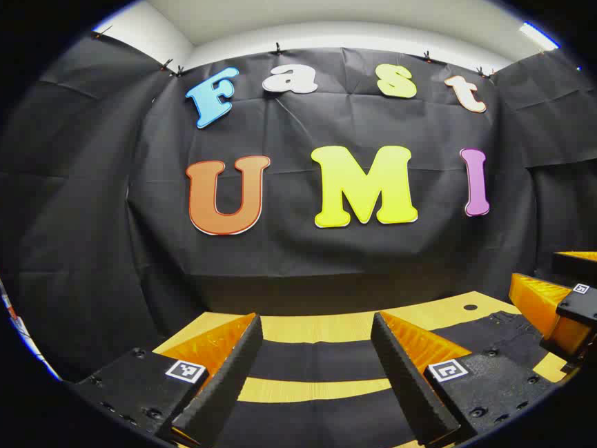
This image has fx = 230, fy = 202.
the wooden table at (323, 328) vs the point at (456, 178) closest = wooden table at (323, 328)
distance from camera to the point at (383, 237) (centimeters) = 66.2
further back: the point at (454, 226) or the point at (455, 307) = point at (454, 226)
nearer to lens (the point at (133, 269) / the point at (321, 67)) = point at (133, 269)
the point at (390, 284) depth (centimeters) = 66.6
